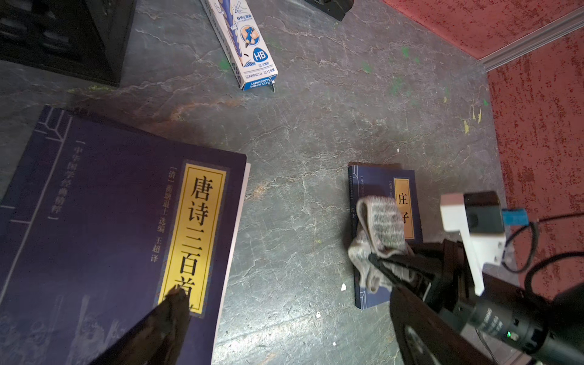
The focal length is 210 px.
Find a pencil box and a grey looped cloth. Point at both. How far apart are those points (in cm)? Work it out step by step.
Pencil box: at (249, 47), depth ≈ 24.0 cm
Grey looped cloth: at (384, 227), depth ≈ 26.7 cm
Offset across the image ≈ 26.5 cm
Depth offset = 26.7 - 24.0 = 2.7 cm
Distance = sqrt(offset across the image^2 + depth offset^2) = sqrt(26.5^2 + 2.7^2) = 26.6 cm
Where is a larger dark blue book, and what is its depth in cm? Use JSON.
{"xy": [95, 220], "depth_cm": 13.2}
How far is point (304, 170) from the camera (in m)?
0.273
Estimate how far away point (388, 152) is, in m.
0.357
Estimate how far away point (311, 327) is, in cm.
24.9
